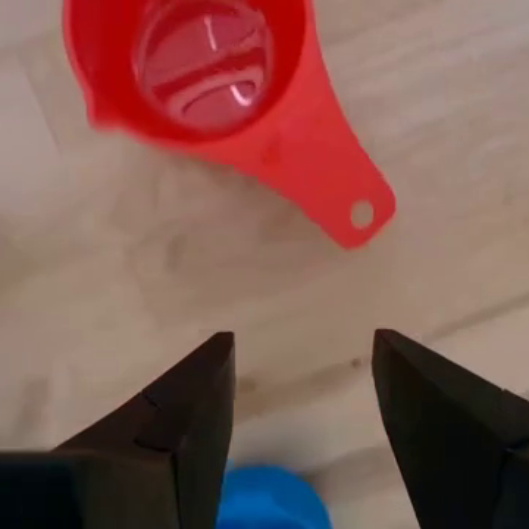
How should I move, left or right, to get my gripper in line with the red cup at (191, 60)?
left

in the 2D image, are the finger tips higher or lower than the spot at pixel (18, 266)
lower

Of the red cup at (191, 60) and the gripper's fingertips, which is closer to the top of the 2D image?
the red cup at (191, 60)

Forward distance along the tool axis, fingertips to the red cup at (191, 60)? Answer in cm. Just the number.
13.1

